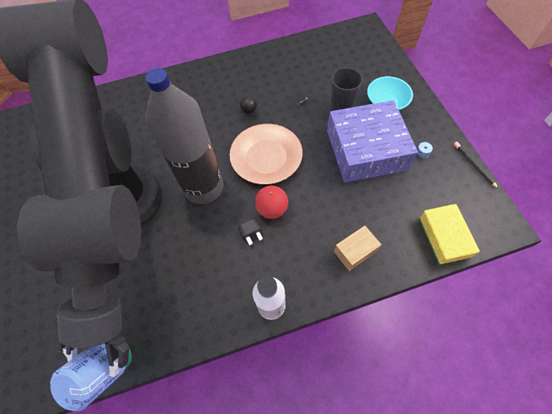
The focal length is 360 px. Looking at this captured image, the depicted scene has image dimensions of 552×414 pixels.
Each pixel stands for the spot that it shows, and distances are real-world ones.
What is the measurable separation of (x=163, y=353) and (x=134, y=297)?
120 millimetres

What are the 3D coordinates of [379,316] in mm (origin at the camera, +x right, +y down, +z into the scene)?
(400, 422, 1382)

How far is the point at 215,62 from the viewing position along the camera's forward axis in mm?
951

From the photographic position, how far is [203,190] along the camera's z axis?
713 mm

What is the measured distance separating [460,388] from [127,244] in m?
1.295

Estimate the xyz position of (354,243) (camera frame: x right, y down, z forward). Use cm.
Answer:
(14.7, 6.8, 67.1)

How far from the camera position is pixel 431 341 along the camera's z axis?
4.387 feet

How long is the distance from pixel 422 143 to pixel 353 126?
0.543 ft

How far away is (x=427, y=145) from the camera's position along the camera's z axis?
788 mm

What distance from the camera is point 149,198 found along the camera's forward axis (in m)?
0.733

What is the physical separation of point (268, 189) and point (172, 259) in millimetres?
236

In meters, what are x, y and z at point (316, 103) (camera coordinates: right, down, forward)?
(0.099, -0.254, 0.876)

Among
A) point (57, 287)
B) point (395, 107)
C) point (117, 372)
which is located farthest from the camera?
point (395, 107)

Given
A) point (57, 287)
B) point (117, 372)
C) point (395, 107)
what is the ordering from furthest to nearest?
point (395, 107), point (57, 287), point (117, 372)

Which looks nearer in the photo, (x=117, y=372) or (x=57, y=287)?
(x=117, y=372)

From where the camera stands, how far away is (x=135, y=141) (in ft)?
2.762

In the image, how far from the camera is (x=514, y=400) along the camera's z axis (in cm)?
124.3

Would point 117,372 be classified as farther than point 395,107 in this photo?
No

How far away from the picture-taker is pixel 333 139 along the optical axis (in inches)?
31.30

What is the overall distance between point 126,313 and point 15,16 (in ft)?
1.632

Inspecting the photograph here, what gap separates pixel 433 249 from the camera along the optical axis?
0.691 metres

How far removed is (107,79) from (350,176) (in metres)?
1.783
